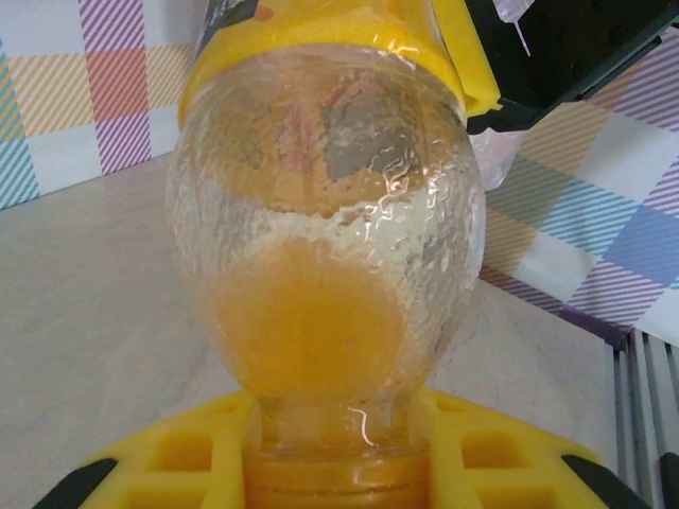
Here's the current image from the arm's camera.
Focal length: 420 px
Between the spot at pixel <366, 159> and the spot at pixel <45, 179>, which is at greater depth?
The spot at pixel <45, 179> is more distant.
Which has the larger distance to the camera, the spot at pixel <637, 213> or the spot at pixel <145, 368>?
The spot at pixel <637, 213> is the farther one.
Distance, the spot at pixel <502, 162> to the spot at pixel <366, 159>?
Estimated: 29.0cm.
